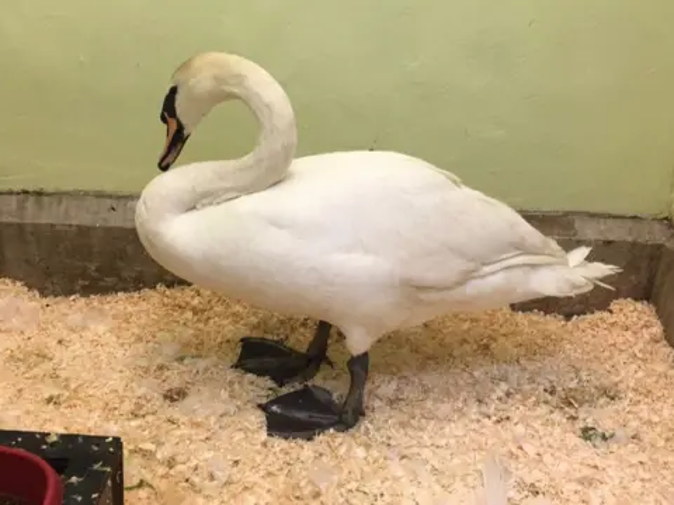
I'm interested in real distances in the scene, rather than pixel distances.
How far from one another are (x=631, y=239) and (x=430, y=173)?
0.79 m

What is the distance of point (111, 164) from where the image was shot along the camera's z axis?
2.16 metres

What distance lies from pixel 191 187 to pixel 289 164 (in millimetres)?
192

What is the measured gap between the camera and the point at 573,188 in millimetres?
2209

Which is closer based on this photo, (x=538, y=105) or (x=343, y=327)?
(x=343, y=327)

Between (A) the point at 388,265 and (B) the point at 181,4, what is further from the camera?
(B) the point at 181,4

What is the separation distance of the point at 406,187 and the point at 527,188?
68 cm

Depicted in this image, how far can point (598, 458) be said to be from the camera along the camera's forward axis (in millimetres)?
1690

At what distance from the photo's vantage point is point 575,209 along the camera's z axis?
7.34ft

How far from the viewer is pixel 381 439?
1703 mm

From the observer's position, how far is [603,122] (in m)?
2.14

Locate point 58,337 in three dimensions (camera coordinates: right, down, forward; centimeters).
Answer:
(-64, 20, 200)

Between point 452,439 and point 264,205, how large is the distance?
0.60m

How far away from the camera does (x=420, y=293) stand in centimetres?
163

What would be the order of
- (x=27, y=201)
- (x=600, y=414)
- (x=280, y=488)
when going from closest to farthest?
(x=280, y=488) → (x=600, y=414) → (x=27, y=201)

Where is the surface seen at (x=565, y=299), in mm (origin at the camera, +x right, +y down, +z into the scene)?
(586, 121, 2238)

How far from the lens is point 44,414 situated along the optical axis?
170 centimetres

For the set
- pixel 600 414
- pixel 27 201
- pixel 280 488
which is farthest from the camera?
pixel 27 201

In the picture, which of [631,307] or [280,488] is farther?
[631,307]

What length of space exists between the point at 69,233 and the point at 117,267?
0.47ft

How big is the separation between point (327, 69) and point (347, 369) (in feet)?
2.32

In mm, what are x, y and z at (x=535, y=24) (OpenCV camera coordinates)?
(465, -534, 2035)

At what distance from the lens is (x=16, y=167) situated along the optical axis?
2.16m
